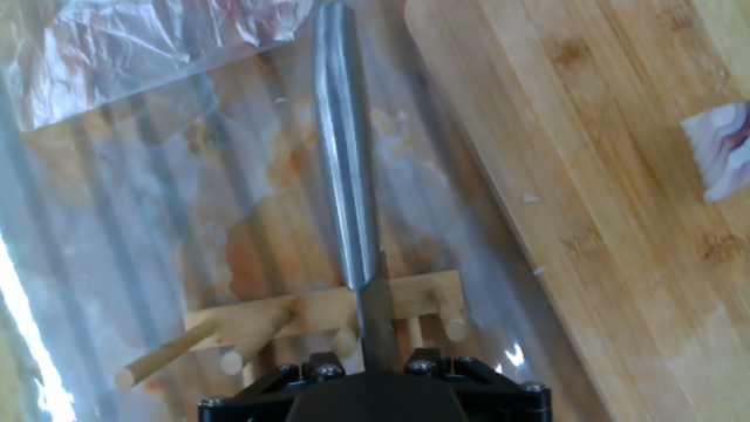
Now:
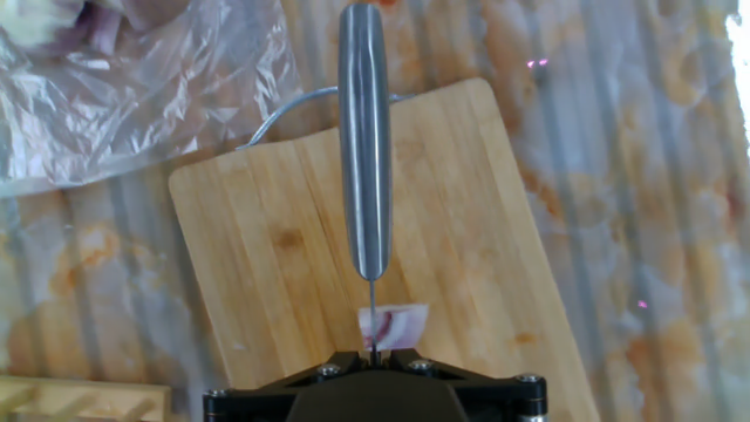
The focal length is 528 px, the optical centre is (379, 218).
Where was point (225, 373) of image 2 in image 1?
[506, 244]
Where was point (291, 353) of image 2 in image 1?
[600, 196]
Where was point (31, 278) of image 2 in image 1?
[243, 171]
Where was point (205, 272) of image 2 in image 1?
[470, 113]
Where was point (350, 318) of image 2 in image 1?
[669, 136]
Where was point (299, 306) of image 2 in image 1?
[599, 134]
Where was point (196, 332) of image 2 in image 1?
[459, 200]
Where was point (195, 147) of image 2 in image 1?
out of view
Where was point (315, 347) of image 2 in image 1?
[630, 183]
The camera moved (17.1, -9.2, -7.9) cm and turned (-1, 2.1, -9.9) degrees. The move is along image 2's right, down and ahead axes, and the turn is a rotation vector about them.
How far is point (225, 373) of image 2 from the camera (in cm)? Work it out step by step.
In image 1: (506, 244)
Lens distortion: small
Corrected for the turn = (506, 244) rotated by (1, -2.1, 9.9) degrees = (480, 254)
Shift in x = 480 − 225 = 255 px
Pixels from centre = 480 − 379 = 101 px
Depth = (focal length × move right − pixels from centre × move ahead) ÷ shift = (528 × 17.1 − 101 × (-7.9)) ÷ 255 = (9028.8 − (-797.9)) ÷ 255 = 9826.7 ÷ 255 = 38.5 cm
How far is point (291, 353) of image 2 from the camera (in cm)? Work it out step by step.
In image 1: (600, 196)
Lens distortion: small
Corrected for the turn = (600, 196) rotated by (1, -2.1, 9.9) degrees = (579, 223)
Shift in x = 579 − 291 = 288 px
Pixels from centre = 579 − 379 = 200 px
Depth = (focal length × move right − pixels from centre × move ahead) ÷ shift = (528 × 17.1 − 200 × (-7.9)) ÷ 288 = (9028.8 − (-1580)) ÷ 288 = 10608.8 ÷ 288 = 36.8 cm
